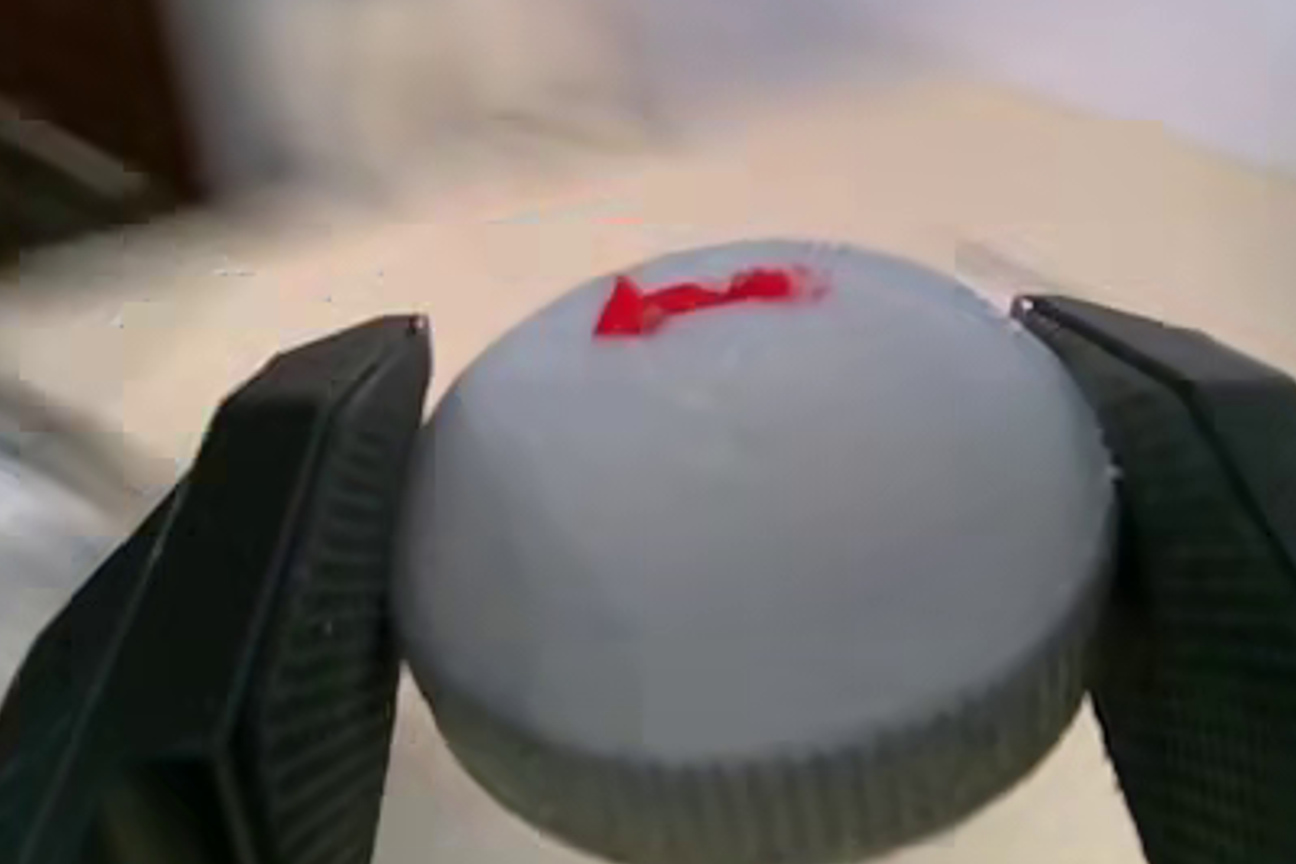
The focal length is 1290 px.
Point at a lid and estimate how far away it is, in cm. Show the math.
Position in the image: (748, 586)
Endpoints: (401, 558), (1109, 558)
Apparent size = 1109 - 401 = 708 px
True size ≈ 4.3 cm
Distance from the camera = focal length * true size / apparent size = 1290 * 4.3 / 708 = 7.8 cm
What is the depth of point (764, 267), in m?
0.095
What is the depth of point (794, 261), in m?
0.096
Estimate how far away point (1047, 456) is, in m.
0.079
